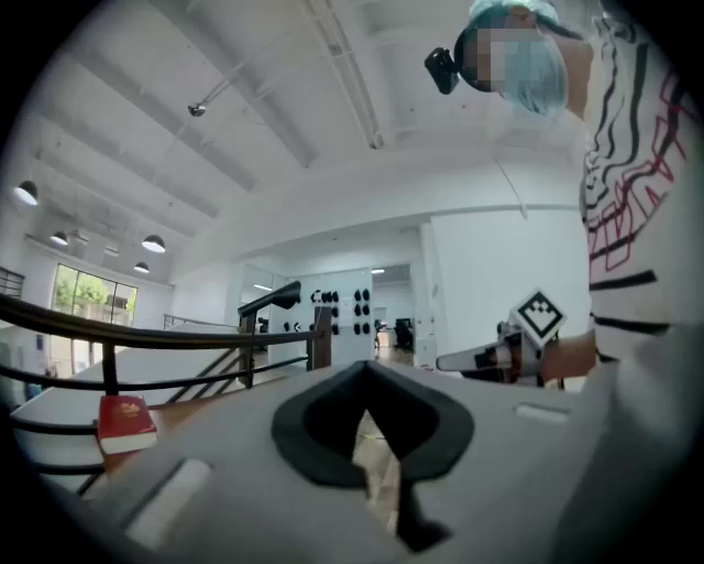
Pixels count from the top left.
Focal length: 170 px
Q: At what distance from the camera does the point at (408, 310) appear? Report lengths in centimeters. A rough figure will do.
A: 666 centimeters
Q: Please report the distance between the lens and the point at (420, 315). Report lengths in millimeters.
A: 2465 millimeters
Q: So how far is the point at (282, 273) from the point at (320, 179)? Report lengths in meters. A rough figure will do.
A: 3.04 meters
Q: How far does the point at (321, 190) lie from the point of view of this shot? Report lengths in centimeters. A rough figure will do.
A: 219 centimeters
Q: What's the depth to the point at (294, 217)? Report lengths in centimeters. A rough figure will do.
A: 224 centimeters
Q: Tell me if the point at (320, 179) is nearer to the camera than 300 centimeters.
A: yes
